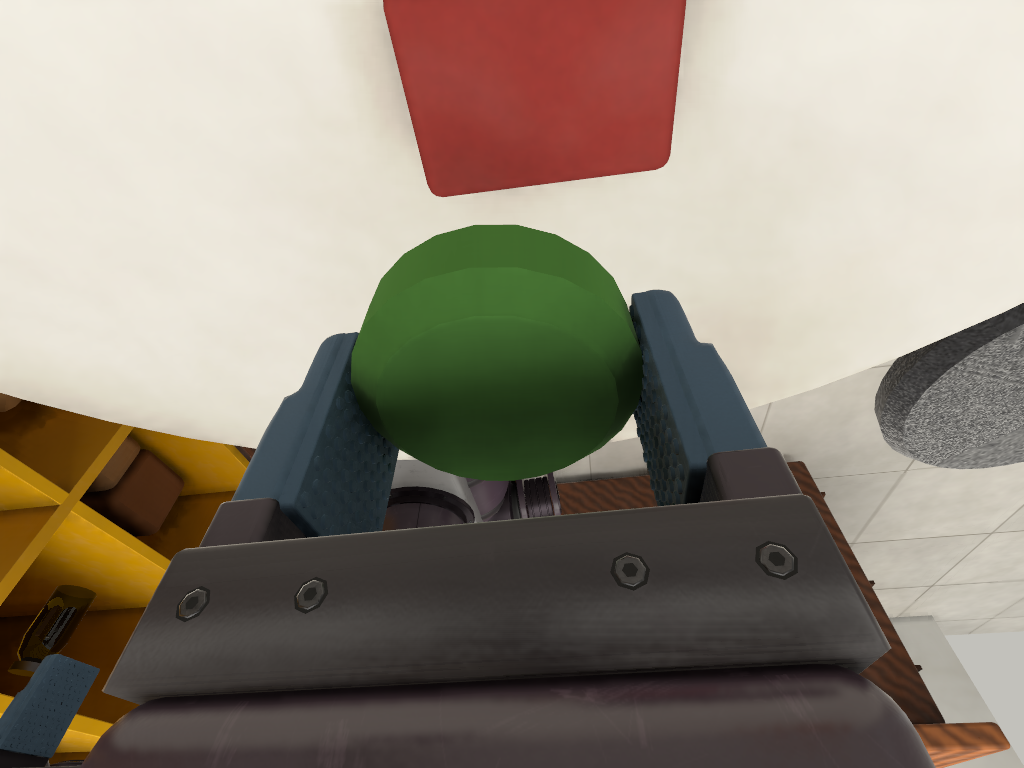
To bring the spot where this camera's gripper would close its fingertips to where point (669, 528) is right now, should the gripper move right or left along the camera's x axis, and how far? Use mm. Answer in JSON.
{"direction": "right", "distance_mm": 23}

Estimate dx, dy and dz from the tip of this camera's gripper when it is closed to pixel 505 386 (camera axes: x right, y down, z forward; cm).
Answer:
(0.1, 0.5, -2.8)

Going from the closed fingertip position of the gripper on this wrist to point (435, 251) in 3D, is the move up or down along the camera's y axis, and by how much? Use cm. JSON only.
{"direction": "up", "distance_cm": 2.3}

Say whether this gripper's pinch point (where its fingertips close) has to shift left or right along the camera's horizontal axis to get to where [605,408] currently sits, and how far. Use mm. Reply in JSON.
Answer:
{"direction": "right", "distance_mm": 24}

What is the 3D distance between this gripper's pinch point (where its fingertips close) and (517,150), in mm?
100

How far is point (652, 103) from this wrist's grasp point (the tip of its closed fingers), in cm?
11.8

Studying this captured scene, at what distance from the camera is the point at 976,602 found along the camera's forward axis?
273.4 cm

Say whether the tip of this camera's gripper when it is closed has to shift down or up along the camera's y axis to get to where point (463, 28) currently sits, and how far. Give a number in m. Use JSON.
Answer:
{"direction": "up", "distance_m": 0.113}

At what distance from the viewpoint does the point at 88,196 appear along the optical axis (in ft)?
0.833

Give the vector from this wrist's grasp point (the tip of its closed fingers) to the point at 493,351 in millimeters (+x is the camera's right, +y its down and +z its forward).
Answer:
(-1, -2, -35)

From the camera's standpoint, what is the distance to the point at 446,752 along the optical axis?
1.92 inches

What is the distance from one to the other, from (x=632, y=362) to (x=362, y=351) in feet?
0.195

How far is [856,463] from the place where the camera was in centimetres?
177.0

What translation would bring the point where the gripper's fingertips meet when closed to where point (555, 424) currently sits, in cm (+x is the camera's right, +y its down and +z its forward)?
(1.3, 1.5, -1.9)

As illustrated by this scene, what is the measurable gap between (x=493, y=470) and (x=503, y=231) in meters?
0.061

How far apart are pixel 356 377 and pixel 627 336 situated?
0.062 meters

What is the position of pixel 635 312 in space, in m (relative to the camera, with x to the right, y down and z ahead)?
(0.029, -0.017, 0.112)

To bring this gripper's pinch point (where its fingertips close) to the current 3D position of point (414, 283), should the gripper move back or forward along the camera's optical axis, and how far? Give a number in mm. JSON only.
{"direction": "back", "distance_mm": 39}

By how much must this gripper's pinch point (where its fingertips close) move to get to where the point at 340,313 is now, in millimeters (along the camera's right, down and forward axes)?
(-111, -42, 177)

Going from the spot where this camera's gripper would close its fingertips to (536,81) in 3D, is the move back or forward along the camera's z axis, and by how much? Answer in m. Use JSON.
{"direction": "forward", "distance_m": 0.034}
